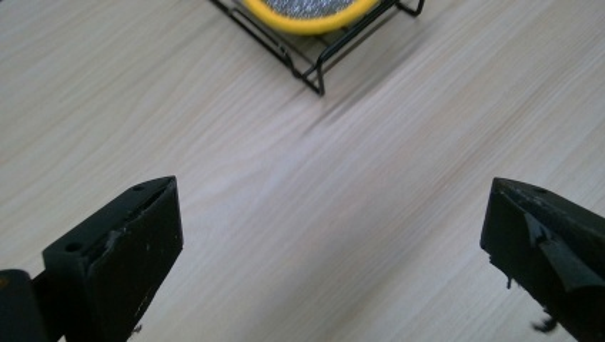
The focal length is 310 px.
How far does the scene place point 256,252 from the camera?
203 millimetres

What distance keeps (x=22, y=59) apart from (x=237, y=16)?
0.214 metres

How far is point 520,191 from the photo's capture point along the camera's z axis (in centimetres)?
7.7

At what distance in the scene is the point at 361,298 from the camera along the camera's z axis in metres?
0.185

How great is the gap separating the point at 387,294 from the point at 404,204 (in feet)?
0.186

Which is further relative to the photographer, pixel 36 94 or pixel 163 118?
pixel 36 94

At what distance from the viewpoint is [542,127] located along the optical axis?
0.676 feet

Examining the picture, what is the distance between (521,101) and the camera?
21.4 centimetres

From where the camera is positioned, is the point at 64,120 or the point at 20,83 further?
the point at 20,83

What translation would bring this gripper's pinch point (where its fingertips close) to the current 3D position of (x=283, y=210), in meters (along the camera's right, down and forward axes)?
(-0.023, 0.019, 0.097)

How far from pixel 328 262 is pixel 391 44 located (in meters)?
0.174

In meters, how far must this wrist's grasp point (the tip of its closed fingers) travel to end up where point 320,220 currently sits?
0.094

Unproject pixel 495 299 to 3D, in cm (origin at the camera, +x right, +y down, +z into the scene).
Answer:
(11.1, 7.4, 17.6)

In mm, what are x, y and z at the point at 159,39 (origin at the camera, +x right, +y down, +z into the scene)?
(-131, -121, 281)

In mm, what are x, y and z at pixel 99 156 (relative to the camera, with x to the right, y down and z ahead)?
(-163, -12, 246)

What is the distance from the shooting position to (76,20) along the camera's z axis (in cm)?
30.5

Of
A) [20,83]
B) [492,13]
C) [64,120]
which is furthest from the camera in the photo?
[20,83]

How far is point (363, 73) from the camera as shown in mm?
239

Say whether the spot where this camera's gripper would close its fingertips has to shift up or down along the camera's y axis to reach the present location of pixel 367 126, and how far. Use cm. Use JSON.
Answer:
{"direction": "up", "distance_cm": 4.0}

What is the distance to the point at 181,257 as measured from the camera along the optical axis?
8.18 inches

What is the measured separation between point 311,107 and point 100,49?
0.213 metres

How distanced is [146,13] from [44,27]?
0.354 feet

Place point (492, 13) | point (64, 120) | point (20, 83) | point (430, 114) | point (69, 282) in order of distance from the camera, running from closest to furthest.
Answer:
point (69, 282) < point (430, 114) < point (492, 13) < point (64, 120) < point (20, 83)

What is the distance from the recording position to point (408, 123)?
8.66 inches

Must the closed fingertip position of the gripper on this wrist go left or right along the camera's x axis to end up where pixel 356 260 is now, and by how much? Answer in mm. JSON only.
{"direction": "right", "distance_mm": 24}

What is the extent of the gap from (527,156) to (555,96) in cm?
5.1

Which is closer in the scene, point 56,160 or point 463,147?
point 463,147
